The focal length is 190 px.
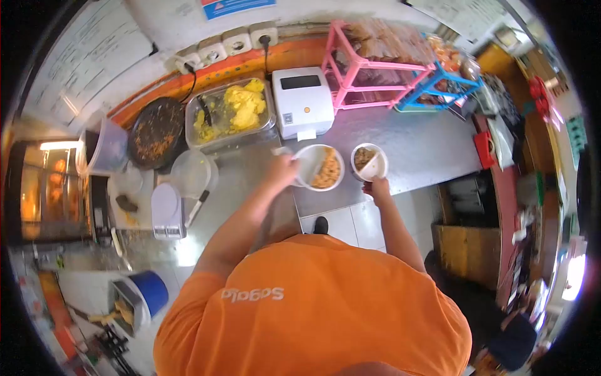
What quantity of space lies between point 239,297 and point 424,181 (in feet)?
2.713

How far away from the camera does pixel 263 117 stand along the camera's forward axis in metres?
0.604

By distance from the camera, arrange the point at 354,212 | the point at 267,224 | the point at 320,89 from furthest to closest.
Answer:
1. the point at 354,212
2. the point at 267,224
3. the point at 320,89

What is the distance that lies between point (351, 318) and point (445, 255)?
5.482ft

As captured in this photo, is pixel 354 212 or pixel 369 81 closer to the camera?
pixel 369 81

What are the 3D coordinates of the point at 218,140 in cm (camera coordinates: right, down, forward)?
(-26.4, -17.1, 58.0)

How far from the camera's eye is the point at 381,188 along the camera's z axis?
529mm

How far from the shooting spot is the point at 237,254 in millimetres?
337

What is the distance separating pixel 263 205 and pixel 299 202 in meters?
0.250

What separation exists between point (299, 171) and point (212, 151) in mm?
313

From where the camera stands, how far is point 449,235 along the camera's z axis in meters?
1.199

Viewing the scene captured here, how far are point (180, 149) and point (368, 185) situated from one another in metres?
0.644

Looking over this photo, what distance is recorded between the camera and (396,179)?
701 mm

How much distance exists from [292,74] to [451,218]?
1892 mm

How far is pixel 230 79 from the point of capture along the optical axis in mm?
686

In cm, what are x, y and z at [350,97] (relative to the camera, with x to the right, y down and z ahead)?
(20.7, -37.8, 68.3)

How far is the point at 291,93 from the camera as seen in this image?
1.793 ft

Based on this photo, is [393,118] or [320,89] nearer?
[320,89]

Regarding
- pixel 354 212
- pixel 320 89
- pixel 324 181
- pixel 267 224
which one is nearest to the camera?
pixel 324 181

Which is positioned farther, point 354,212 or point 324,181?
point 354,212

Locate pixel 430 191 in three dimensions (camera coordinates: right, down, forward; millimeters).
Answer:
(1160, -8, 1413)

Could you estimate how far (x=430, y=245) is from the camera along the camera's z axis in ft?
4.792

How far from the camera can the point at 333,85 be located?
0.730 meters
